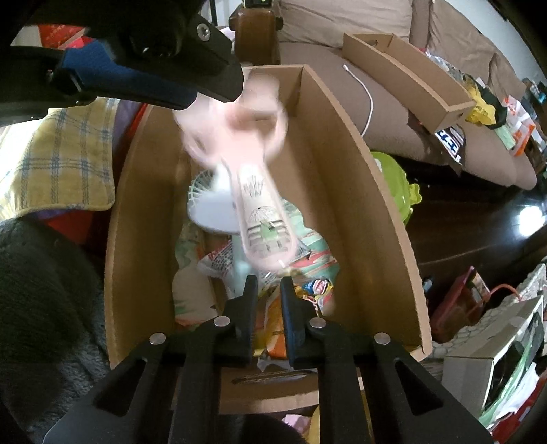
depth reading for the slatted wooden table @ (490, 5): Not in the image.
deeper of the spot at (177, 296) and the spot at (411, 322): The spot at (177, 296).
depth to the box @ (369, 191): 6.8 in.
